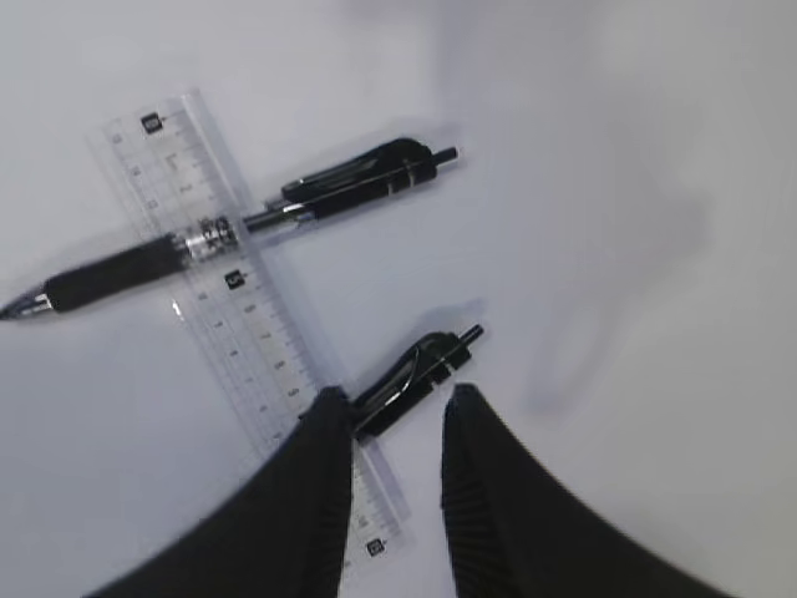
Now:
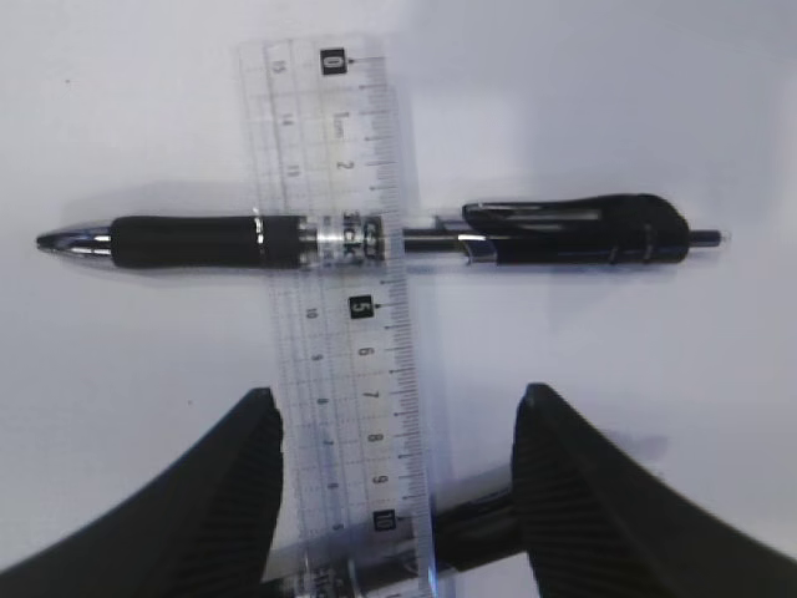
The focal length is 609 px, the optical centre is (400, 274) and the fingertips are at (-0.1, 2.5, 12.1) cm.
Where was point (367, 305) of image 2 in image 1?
[238, 277]
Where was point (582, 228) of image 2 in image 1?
[365, 176]
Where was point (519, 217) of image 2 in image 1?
[323, 182]
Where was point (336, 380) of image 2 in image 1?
[238, 335]
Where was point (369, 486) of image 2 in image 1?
[287, 400]
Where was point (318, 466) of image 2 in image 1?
[248, 399]
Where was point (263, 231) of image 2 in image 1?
[149, 252]
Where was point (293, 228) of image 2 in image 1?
[168, 243]
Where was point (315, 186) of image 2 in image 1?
[171, 209]
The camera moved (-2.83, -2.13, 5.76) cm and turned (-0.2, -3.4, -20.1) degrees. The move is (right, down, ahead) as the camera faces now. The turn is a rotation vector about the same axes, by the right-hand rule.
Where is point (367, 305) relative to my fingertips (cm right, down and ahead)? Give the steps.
Same point in image 1: (238, 277)
Lens distortion: small
Without the rotation = (238, 277) rotated by (0.2, 3.4, 20.1) degrees = (284, 226)
Disparity in x = 284 - 367 = -83 px
Pixels from centre = 284 - 400 = -116 px
Depth = (focal length × move right - pixels from centre × move ahead) / disparity = (609 × (-2.83) - (-116) × 5.76) / (-83) = (-1723.47 - (-668.16)) / (-83) = -1055.31 / (-83) = 12.7 cm
Right of the camera = (x - centre x) × depth / focal length = (367 - 400) × 12.7 / 609 = -0.7 cm
Down from the camera = (y - centre y) × depth / focal length = (305 - 274) × 12.7 / 609 = 0.6 cm
From the fingertips = (right, down, depth) - fingertips = (-0.7, 0.6, 12.7) - (-0.1, 2.5, 12.1) = (-0.6, -1.9, 0.6) cm
If I closed now, would that point be between the fingertips? maybe
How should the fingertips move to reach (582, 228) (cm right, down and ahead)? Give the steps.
Same point in image 1: (365, 176)
Lens distortion: small
Without the rotation = (365, 176) rotated by (0.2, 3.4, 20.1) degrees = (437, 174)
Disparity in x = 437 - 582 = -145 px
Pixels from centre = 437 - 400 = 37 px
Depth = (focal length × move right - pixels from centre × move ahead) / disparity = (609 × (-2.83) - 37 × 5.76) / (-145) = (-1723.47 - 213.12) / (-145) = -1936.59 / (-145) = 13.4 cm
Right of the camera = (x - centre x) × depth / focal length = (582 - 400) × 13.4 / 609 = 4.0 cm
Down from the camera = (y - centre y) × depth / focal length = (228 - 274) × 13.4 / 609 = -1.0 cm
From the fingertips = (right, down, depth) - fingertips = (4.0, -1.0, 13.4) - (-0.1, 2.5, 12.1) = (4.1, -3.5, 1.3) cm
If I closed now, would that point be between the fingertips? no
